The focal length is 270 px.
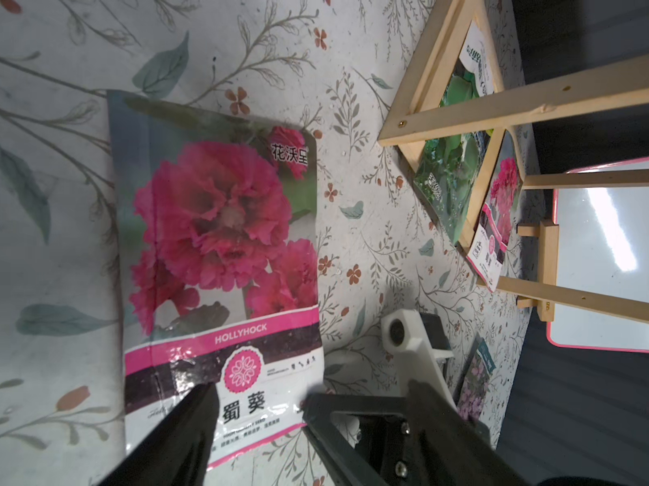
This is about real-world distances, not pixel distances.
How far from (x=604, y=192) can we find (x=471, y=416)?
1.259 feet

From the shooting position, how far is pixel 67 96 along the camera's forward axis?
0.326ft

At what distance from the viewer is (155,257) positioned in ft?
0.397

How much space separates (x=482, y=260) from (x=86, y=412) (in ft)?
1.239

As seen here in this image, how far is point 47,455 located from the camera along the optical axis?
108 millimetres

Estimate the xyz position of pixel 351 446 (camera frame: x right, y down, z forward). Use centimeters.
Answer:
(1.6, 11.9, 17.2)

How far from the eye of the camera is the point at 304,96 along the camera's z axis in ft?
0.567

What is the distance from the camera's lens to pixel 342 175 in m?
0.205

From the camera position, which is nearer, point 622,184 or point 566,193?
point 622,184

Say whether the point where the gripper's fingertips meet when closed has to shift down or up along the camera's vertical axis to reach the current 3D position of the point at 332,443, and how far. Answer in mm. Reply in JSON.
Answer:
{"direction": "down", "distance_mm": 67}

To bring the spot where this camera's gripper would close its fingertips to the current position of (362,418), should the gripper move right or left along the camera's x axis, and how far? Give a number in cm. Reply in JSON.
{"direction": "right", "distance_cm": 3.1}

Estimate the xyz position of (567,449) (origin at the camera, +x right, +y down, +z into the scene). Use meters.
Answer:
(0.506, 0.405, 0.601)

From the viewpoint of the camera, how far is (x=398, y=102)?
230 millimetres

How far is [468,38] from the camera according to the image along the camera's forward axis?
0.861 ft

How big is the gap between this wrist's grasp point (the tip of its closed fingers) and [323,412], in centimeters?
10.3

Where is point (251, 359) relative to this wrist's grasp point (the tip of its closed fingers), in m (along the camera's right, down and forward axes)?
(-0.037, 0.013, 0.061)

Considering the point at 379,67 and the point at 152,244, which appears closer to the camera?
the point at 152,244

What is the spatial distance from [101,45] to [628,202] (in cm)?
64.4

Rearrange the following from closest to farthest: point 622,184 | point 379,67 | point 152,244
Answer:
point 152,244
point 379,67
point 622,184

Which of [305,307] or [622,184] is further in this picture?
[622,184]

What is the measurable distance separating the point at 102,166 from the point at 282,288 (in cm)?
10.5

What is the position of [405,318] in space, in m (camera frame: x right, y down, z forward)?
(0.069, 0.060, 0.238)

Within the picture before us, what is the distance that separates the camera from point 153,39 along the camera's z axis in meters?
0.116

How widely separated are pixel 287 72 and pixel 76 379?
7.10 inches

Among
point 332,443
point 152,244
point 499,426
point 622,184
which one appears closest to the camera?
point 152,244

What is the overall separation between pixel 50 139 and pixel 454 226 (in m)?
0.299

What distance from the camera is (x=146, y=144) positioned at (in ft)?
0.380
